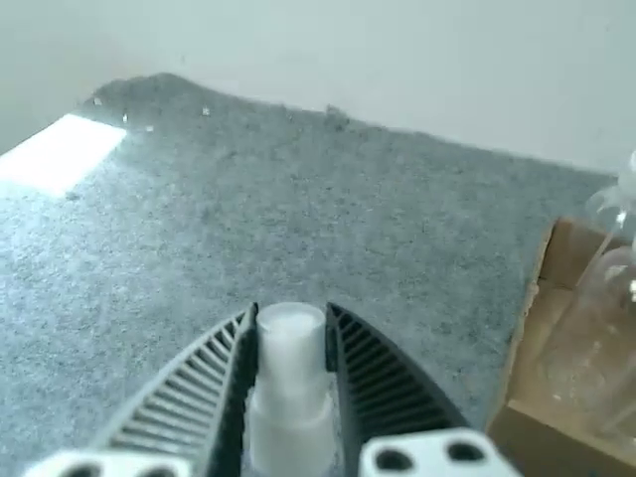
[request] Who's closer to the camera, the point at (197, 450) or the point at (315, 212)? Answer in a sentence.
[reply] That's the point at (197, 450).
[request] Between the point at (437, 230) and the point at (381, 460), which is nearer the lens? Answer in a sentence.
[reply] Pretty sure it's the point at (381, 460).
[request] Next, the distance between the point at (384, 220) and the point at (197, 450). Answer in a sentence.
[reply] I'd say 358 mm.
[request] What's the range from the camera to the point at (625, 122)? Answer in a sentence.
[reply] The camera is 448 mm from the point at (625, 122).
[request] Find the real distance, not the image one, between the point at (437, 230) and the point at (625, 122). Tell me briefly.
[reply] 226 mm or so.
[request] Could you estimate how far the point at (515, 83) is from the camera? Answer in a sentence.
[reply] It's 461 mm away.
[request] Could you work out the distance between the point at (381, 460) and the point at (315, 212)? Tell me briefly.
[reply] Looks like 363 mm.
